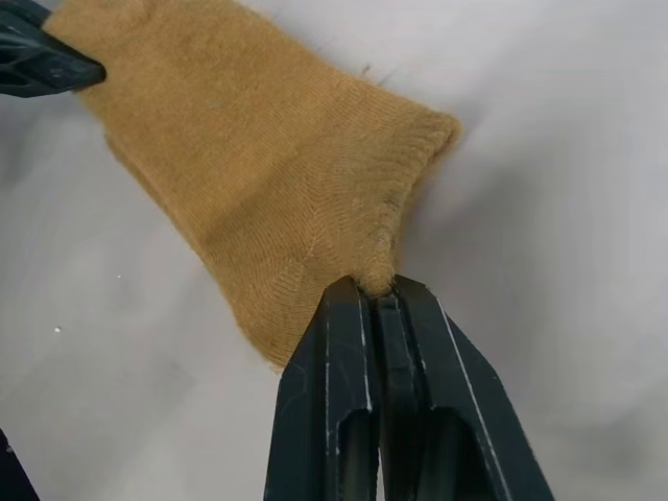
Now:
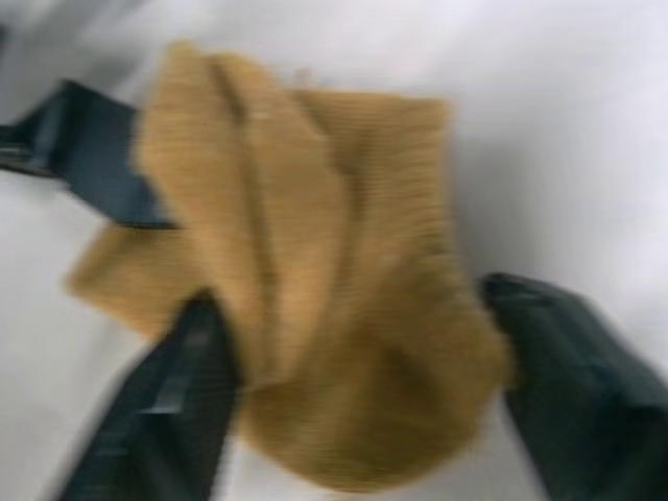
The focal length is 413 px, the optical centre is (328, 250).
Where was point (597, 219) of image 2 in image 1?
[648, 281]
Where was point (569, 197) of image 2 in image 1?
[626, 259]
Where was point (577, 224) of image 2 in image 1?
[630, 283]
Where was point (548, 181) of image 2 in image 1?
[610, 242]
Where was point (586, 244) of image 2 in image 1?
[635, 300]
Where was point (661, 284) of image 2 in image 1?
out of view
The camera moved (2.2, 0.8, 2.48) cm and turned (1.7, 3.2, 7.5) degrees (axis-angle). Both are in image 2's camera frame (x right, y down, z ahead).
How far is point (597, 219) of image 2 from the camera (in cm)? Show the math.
Match in image 1: (648, 281)
Lens distortion: small
Corrected for the turn = (648, 281) rotated by (-1.7, -3.2, -7.5) degrees = (615, 253)
Shift in y = 253 - 219 = 34 px
Pixels from centre = 253 - 250 = 3 px
Depth = (focal length * move down - pixels from centre * move ahead) / shift = (413 * 0.8 - 3 * 2.48) / 34 = (330.4 - 7.44) / 34 = 322.96 / 34 = 9.5 cm
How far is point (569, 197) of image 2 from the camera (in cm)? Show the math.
Match in image 1: (626, 259)
Lens distortion: small
Corrected for the turn = (626, 259) rotated by (-1.7, -3.2, -7.5) degrees = (592, 235)
Shift in y = 235 - 197 = 38 px
Pixels from centre = 235 - 250 = -15 px
Depth = (focal length * move down - pixels from centre * move ahead) / shift = (413 * 0.8 - (-15) * 2.48) / 38 = (330.4 - (-37.2)) / 38 = 367.6 / 38 = 9.7 cm
